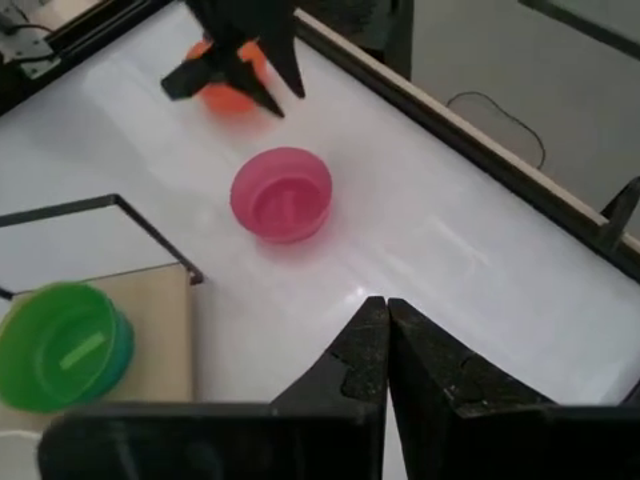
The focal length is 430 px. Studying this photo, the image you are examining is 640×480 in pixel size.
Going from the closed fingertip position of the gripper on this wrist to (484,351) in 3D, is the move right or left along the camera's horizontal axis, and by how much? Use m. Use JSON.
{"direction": "right", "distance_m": 0.153}

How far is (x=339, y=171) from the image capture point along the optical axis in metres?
0.562

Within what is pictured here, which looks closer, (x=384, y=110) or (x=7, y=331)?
(x=7, y=331)

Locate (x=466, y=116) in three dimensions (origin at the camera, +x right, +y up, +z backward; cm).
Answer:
(54.3, 45.8, -157.7)

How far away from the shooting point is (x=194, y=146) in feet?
2.037

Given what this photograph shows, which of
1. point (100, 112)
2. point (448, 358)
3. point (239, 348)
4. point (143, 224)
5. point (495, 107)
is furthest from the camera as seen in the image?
point (495, 107)

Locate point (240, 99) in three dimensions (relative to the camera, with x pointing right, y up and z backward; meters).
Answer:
(-0.110, 0.197, -0.616)

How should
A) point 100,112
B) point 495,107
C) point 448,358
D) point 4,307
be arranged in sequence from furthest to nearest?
point 495,107 > point 100,112 > point 4,307 > point 448,358

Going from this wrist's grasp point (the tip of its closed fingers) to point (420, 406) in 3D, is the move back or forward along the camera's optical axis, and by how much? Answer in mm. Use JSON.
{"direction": "back", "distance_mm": 37}

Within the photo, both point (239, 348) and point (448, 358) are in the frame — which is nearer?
point (448, 358)

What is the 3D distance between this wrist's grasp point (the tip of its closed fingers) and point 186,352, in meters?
0.380

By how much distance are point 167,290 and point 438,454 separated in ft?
1.484

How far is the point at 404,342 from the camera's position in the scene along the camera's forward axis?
0.080 meters

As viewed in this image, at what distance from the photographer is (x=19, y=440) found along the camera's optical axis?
0.311 meters

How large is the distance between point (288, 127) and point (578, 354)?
448mm

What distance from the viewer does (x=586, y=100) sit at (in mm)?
1520

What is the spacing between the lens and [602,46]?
1.618 metres

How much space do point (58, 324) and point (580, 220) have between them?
560 millimetres

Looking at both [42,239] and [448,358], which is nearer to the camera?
[448,358]

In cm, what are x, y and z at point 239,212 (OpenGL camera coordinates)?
(-9.4, 3.2, -51.7)

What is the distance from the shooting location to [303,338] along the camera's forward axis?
0.477 metres

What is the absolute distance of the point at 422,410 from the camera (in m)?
0.070

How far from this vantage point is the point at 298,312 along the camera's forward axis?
0.490m

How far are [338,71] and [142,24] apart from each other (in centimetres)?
37.1

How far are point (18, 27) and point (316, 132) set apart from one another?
548 mm

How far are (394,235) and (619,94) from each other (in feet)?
4.974

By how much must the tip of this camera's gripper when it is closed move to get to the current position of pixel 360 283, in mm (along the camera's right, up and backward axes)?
(29, -30, -384)
